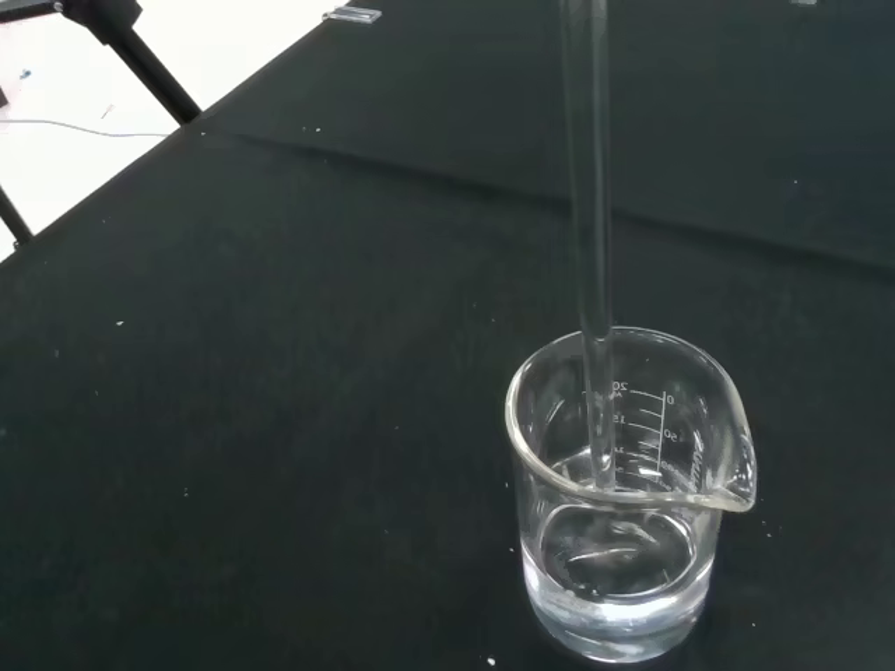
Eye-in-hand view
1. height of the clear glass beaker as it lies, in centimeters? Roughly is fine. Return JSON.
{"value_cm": 10}
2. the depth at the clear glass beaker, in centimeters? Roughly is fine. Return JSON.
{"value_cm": 28}
